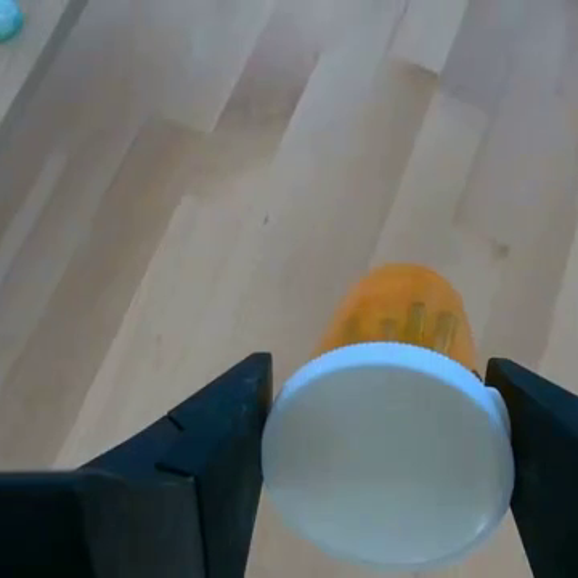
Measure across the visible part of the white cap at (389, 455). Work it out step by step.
Physical size ≈ 4.3 cm
Endpoints: (262, 455), (512, 455)
Apparent size = 512 − 262 = 250 px
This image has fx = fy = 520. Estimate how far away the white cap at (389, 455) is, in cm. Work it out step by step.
Depth = focal length × physical size ÷ apparent size = 520 × 4.3 ÷ 250 = 8.9 cm
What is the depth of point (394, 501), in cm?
9.1
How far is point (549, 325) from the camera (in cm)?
39.3
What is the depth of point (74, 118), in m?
0.374
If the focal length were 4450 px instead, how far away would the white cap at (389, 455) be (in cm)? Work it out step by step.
Depth = focal length × physical size ÷ apparent size = 4450 × 4.3 ÷ 250 = 76.5 cm
